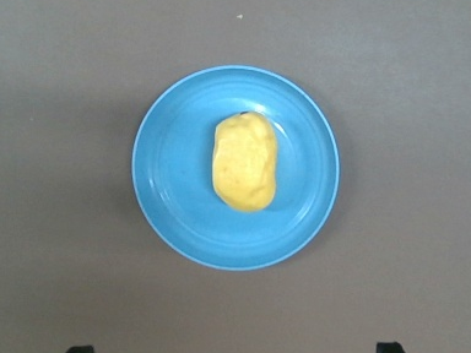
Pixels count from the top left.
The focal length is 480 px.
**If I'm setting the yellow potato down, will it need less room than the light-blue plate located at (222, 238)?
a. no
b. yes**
b.

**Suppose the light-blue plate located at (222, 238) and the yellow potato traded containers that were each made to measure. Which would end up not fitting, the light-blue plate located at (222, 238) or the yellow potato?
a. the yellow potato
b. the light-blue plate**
b.

